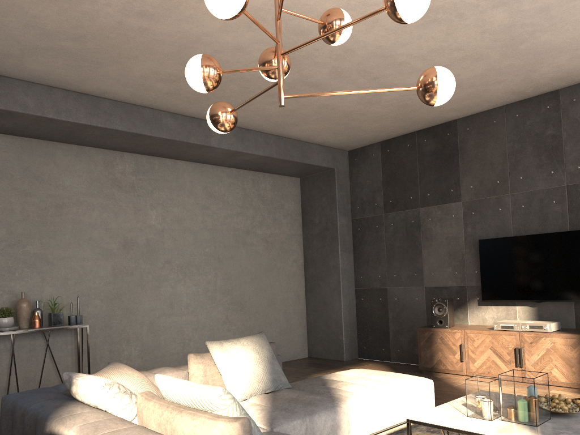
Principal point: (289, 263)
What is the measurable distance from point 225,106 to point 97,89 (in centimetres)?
236

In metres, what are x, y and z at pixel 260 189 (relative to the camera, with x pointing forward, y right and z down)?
(7.18, -0.43, -1.06)

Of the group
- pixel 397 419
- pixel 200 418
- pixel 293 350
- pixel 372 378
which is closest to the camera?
pixel 200 418

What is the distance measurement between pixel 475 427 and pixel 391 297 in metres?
4.15

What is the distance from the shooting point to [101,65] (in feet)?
13.8

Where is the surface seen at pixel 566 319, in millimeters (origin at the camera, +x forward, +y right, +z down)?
(5211, 2883, 582)

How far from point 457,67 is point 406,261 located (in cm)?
272

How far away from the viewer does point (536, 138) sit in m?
5.42

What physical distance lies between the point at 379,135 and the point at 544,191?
2.22 m

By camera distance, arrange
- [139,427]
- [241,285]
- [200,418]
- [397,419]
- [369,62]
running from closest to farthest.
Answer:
[200,418] → [139,427] → [397,419] → [369,62] → [241,285]

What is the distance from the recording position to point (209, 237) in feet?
21.5

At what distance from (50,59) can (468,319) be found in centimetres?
510

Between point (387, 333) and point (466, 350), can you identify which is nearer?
point (466, 350)

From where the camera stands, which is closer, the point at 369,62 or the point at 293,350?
the point at 369,62

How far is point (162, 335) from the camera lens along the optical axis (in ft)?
19.7

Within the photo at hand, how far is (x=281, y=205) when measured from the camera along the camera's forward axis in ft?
24.4

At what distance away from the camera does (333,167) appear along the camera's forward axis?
715cm

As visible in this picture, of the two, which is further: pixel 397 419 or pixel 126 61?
pixel 126 61

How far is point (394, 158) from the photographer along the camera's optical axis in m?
6.79

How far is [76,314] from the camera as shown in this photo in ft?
17.6

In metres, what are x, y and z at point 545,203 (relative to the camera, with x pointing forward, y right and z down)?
(5.35, 2.74, -0.64)

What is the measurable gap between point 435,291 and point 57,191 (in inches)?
180

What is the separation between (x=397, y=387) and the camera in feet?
12.3
